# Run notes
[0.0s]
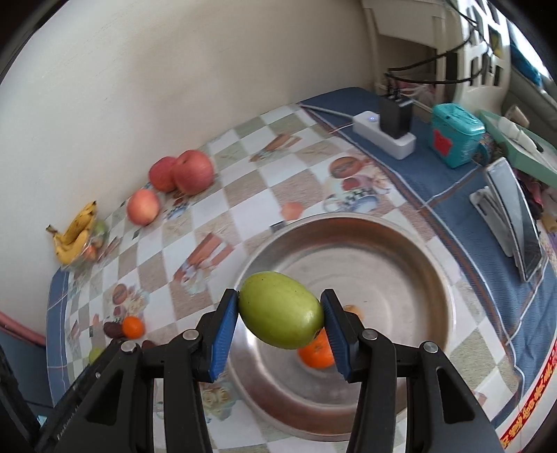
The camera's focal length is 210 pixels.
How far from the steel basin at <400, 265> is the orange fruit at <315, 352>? 123 mm or so.
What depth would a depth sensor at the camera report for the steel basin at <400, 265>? Roughly 196 mm.
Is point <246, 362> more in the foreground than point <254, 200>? yes
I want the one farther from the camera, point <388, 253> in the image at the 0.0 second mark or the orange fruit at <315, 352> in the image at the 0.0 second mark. Point <388, 253> in the image at the 0.0 second mark lies farther out.
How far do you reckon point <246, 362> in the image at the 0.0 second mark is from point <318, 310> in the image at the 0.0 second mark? It comes to 134 mm.
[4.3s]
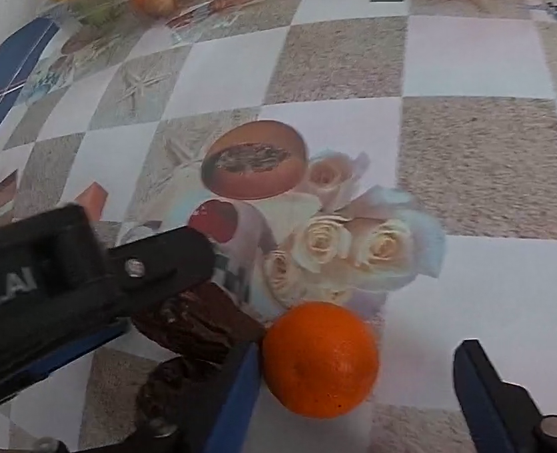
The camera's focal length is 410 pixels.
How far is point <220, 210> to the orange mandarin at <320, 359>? Somewhere around 86 mm.
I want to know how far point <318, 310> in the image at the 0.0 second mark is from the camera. The depth is 97 mm.
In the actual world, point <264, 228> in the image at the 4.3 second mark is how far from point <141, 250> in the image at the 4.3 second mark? Just about 61 mm.
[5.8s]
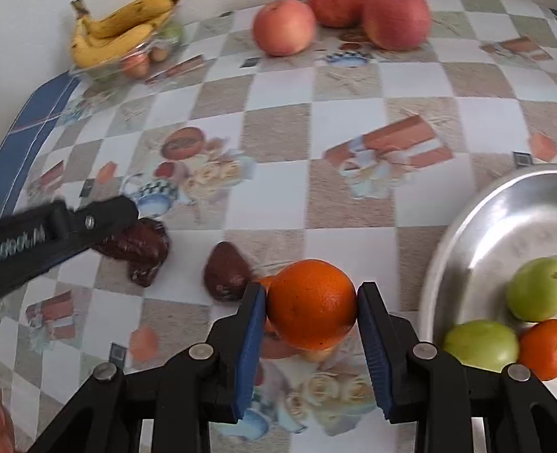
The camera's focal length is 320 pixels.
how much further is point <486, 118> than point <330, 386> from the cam Point <486, 118> is 38 mm farther back.
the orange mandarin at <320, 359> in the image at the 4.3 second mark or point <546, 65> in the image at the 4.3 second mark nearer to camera It looks like the orange mandarin at <320, 359> in the image at the 4.3 second mark is nearer.
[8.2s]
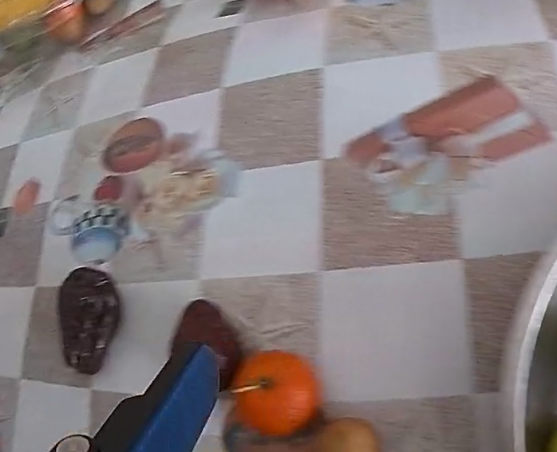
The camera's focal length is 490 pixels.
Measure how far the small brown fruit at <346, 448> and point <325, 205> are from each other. About 115 mm.
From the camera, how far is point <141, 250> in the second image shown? I'd estimate 109 mm.
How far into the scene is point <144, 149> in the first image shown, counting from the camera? Around 385 mm.
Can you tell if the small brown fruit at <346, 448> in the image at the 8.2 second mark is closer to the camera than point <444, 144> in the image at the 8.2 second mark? yes
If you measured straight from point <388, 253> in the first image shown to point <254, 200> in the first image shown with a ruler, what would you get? It comes to 187 mm.
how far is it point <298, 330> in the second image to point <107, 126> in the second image Approximately 188 mm.
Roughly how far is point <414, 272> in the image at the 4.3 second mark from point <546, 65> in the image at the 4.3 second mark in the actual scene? I'd say 110 mm.
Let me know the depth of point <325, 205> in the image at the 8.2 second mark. The depth is 235 mm.
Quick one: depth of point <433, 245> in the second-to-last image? It's about 198 mm away.
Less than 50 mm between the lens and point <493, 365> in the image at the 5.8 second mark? no
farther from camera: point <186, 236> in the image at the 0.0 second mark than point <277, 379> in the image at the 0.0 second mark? yes
